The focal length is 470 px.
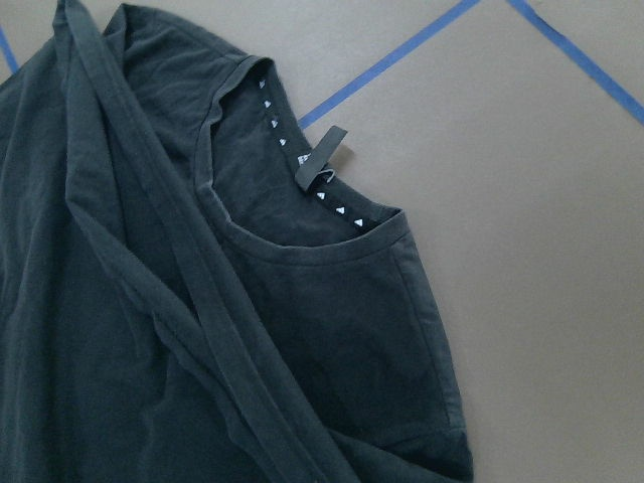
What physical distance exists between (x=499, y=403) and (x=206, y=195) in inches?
10.30

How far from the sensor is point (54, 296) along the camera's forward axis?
1.265 feet

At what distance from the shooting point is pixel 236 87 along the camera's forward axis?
0.397 metres

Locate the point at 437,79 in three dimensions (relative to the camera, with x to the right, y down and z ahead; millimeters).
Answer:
(89, -125, 363)

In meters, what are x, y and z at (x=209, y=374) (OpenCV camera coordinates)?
(-0.081, 0.096, 0.331)

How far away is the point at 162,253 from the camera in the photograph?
37.4cm

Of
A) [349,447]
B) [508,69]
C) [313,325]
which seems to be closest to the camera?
[349,447]

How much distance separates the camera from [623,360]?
0.285 m

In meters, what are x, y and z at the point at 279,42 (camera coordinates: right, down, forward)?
(-0.039, -0.173, 0.409)

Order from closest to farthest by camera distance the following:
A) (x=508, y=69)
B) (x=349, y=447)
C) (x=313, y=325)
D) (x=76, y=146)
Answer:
(x=349, y=447) → (x=313, y=325) → (x=508, y=69) → (x=76, y=146)

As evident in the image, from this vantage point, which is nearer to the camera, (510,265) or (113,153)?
(510,265)

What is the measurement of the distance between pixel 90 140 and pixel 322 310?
263 millimetres

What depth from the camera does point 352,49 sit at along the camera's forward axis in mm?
389

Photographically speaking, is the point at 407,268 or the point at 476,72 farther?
the point at 476,72

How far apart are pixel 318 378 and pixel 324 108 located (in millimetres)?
212

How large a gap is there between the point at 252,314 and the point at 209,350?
0.127 ft

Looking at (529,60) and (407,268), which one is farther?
(529,60)

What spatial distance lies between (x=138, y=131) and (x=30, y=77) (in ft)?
0.497

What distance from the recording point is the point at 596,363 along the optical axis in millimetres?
288

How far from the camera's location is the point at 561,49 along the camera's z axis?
347mm

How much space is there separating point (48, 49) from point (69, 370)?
0.319m

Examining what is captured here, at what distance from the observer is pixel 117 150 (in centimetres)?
41.5

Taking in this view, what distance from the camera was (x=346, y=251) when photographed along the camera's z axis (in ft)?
1.101
